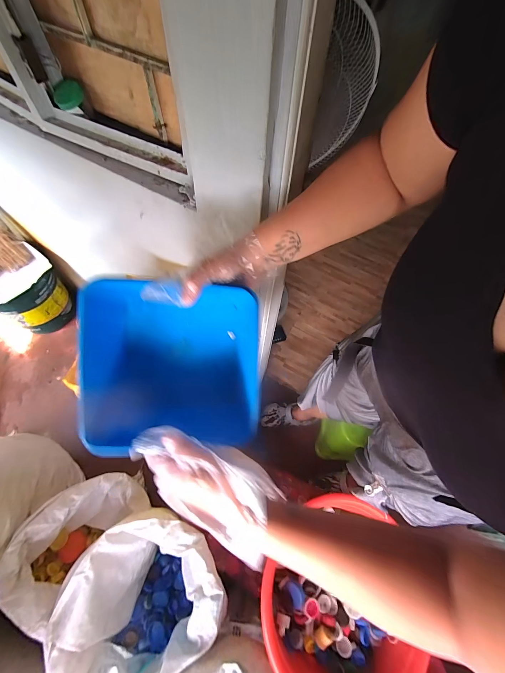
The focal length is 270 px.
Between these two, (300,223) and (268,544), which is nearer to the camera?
(268,544)

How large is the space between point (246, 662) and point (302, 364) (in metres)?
0.929

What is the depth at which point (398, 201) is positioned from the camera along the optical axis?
299 mm

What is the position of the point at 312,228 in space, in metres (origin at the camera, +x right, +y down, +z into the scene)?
(0.069, -0.123, 0.307)

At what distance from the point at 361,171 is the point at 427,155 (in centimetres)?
6.3

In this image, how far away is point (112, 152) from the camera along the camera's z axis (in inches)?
18.22

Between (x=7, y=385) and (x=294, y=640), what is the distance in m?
1.287

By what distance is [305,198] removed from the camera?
0.977 ft

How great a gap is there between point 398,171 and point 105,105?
50.6 cm

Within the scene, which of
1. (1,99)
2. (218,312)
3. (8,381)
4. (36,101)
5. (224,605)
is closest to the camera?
(218,312)

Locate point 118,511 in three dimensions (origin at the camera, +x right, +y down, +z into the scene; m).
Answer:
(-0.396, 0.517, 0.799)

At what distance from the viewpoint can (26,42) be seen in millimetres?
396

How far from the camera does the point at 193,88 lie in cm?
30.8

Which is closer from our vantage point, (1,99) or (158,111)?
(158,111)

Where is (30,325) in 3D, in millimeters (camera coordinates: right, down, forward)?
(-914, -45, 1110)

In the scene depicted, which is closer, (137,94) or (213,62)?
(213,62)

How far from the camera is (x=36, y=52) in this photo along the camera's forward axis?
40.8 cm

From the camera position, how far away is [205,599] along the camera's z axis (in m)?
0.585

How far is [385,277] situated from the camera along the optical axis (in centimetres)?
152.2

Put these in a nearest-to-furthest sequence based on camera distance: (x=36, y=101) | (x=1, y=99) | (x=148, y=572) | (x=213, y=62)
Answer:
(x=213, y=62), (x=36, y=101), (x=1, y=99), (x=148, y=572)

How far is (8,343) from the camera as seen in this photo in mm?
1164

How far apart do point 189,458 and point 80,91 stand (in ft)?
1.995

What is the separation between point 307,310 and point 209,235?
38.56 inches
